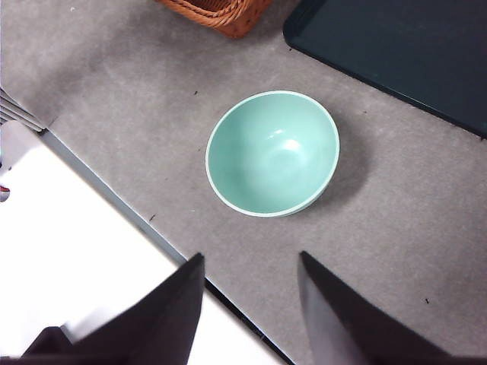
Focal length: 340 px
In the image, should the teal bowl @ (x=272, y=150) move up or down to reach the wicker basket @ (x=232, y=17)? up
The teal bowl @ (x=272, y=150) left of gripper? Write 1 for yes and 0 for no. 0
Should the gripper translate right or left in the image frame to decrease separation from the wicker basket @ (x=232, y=17)? left
